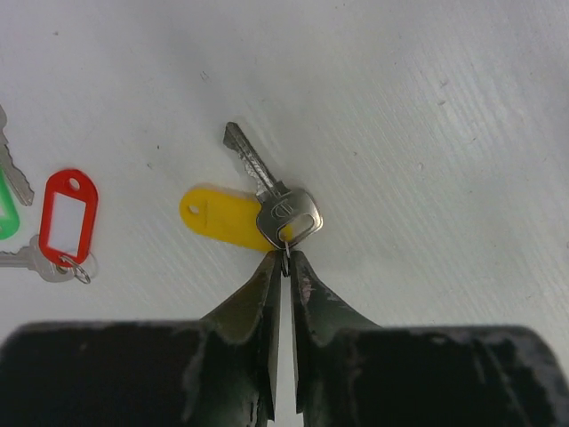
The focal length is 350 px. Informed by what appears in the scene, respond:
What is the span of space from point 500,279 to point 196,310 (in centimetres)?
13.5

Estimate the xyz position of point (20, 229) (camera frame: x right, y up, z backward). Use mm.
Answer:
(-127, -8, -162)

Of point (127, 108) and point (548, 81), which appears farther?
point (127, 108)

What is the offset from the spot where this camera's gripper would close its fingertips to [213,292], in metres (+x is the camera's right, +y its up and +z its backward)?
(-0.033, -0.018, -0.012)

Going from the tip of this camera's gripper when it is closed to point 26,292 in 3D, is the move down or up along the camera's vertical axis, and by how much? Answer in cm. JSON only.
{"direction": "down", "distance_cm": 2.2}

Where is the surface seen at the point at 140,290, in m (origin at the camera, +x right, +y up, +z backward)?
(-0.072, -0.037, -0.166)

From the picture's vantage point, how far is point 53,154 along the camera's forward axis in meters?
0.146

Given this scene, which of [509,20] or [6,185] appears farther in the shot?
[6,185]

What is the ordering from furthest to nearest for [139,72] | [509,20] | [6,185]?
[6,185] > [139,72] > [509,20]

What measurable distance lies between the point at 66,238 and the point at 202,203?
0.233 ft

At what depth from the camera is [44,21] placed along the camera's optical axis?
0.414 feet

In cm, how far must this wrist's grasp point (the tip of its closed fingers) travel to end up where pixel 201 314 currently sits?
5.3

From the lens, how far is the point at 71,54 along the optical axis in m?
0.129

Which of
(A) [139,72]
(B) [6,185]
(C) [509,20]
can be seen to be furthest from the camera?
(B) [6,185]

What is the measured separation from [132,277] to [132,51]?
9.9 cm

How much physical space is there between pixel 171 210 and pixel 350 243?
7.7 centimetres

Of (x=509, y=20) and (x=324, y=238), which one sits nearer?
(x=509, y=20)

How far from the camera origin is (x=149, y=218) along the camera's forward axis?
0.151 metres

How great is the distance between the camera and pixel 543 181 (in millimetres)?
125

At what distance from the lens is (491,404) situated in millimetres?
29

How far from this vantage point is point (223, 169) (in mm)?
138

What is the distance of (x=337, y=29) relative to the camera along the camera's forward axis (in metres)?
0.115

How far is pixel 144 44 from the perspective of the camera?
0.125 meters

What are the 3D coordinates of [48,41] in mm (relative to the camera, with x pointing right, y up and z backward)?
(-91, 64, -129)

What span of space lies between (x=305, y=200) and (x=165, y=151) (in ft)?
0.195

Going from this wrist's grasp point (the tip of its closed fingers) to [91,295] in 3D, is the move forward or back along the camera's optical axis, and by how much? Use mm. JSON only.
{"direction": "forward", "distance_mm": 22}

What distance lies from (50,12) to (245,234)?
0.109 meters
